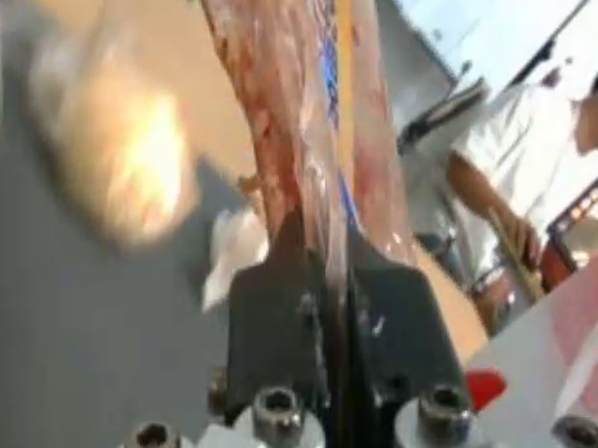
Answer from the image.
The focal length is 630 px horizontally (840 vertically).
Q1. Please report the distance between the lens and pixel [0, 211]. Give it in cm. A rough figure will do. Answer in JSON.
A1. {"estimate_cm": 28}

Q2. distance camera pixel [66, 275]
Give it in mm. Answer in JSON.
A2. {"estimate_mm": 287}

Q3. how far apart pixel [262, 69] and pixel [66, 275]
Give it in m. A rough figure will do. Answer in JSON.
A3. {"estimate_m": 0.18}

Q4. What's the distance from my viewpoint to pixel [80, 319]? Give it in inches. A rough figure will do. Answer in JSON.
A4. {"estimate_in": 11}

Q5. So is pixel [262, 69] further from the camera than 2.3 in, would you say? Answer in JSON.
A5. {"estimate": true}

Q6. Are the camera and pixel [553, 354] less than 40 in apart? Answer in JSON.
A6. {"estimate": true}

